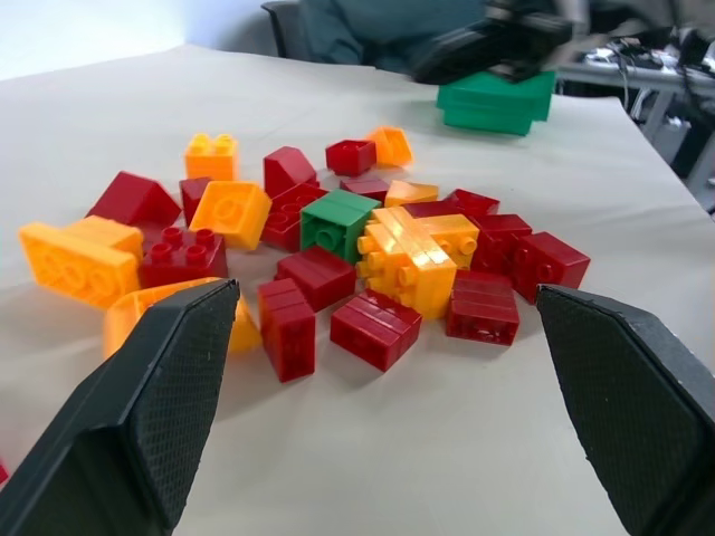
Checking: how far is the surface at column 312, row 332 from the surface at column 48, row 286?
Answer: 14.0 centimetres
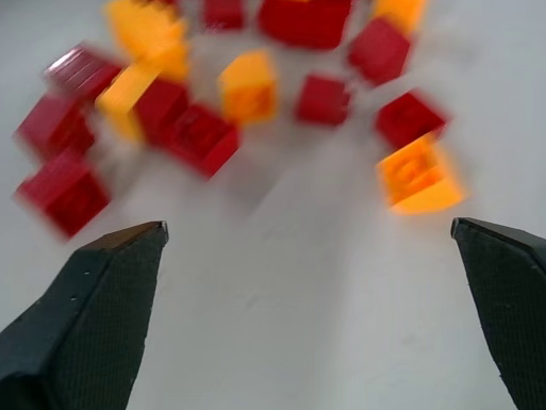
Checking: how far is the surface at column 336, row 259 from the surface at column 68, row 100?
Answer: 16.5 centimetres
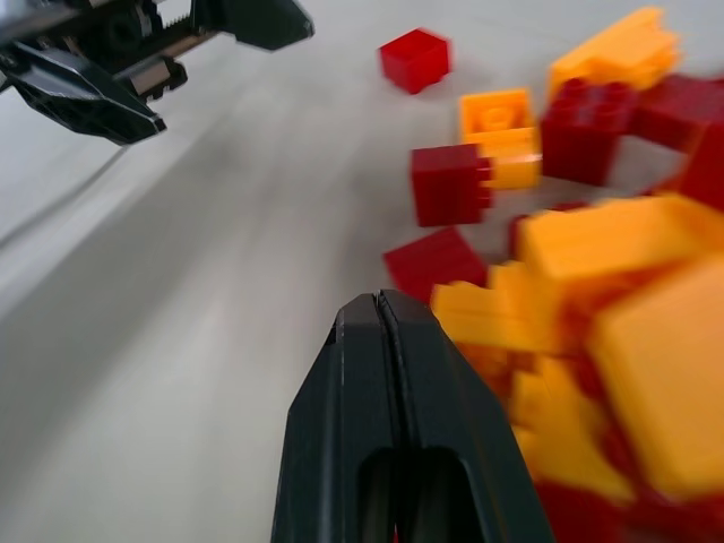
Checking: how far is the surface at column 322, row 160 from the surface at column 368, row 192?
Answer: 4.0 centimetres
